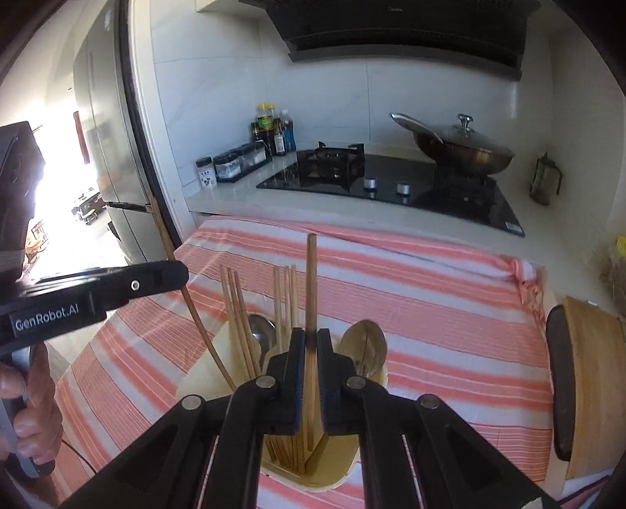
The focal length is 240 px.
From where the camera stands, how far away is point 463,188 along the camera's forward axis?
0.539 metres

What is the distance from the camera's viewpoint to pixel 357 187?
2.011ft

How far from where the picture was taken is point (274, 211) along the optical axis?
0.579 metres

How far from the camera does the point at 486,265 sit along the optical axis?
380 millimetres

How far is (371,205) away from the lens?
536 millimetres

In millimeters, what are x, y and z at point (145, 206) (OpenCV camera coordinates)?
(-663, -262, 787)

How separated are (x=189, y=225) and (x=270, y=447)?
0.767 meters

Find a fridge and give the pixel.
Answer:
(102,157)

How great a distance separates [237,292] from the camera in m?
0.239

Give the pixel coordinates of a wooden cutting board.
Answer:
(587, 376)

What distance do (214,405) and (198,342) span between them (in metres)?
0.334

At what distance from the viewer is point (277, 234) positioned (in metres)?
0.554

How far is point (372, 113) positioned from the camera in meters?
0.810

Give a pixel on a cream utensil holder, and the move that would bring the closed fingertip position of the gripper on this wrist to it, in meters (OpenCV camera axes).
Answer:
[204, 376], offset (-0.100, 0.063, 0.067)

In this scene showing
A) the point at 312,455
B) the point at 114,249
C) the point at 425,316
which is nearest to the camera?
the point at 312,455

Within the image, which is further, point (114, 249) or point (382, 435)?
point (114, 249)

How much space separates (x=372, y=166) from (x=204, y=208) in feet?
1.917

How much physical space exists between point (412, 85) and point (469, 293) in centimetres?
81.2

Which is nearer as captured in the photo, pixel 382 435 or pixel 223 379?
pixel 382 435

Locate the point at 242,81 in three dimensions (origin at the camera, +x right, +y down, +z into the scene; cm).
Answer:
(-28.2, -80.1, 75.4)
